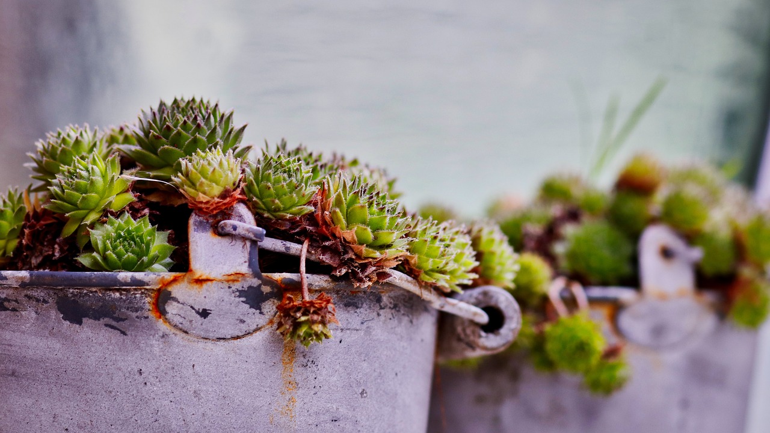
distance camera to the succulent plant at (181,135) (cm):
27.3
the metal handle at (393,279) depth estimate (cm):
26.3
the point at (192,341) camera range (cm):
25.0
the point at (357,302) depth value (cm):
26.7
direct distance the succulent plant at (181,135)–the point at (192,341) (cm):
7.6
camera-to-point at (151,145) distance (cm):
27.9
